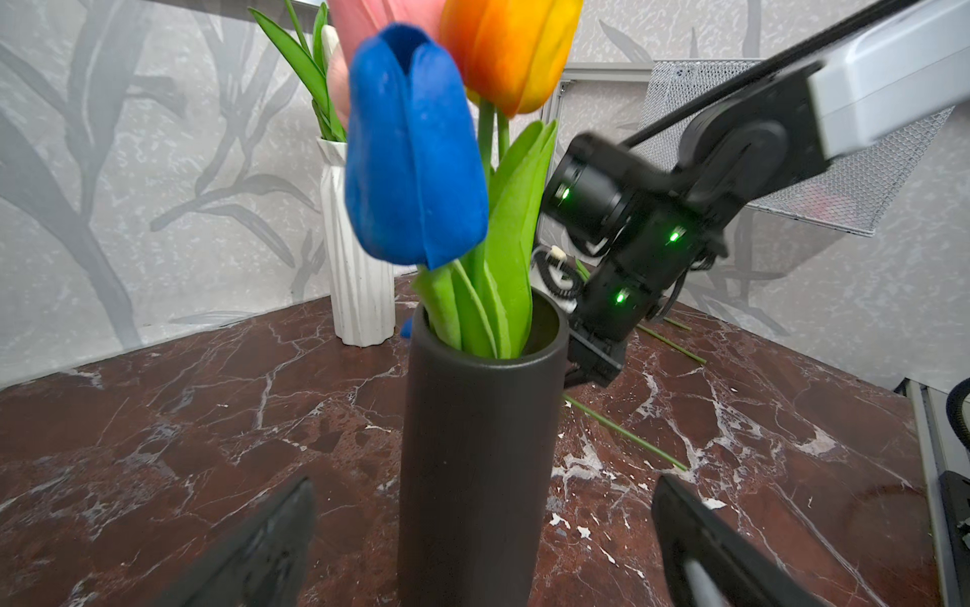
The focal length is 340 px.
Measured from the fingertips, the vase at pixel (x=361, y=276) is 37.0 centimeters away.
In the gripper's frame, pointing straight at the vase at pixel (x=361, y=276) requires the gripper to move down.
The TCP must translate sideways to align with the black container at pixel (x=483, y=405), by 0.1 centimeters to the right.
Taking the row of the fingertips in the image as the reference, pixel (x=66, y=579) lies below it.
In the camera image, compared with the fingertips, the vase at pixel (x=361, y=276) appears higher.
